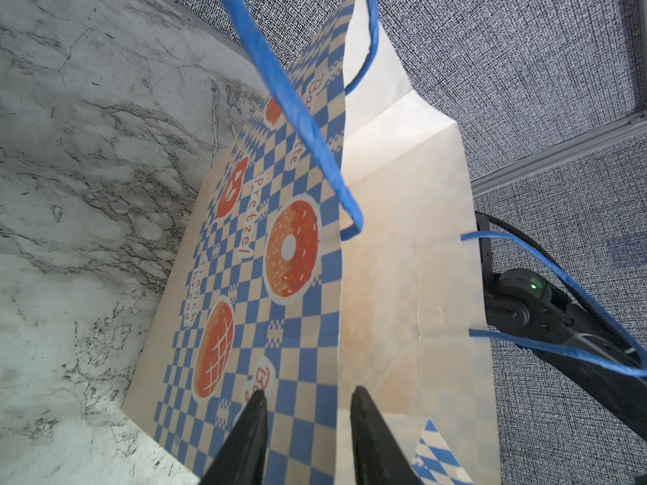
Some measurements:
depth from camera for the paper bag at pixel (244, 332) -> 137mm
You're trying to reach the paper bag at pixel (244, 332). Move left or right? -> left
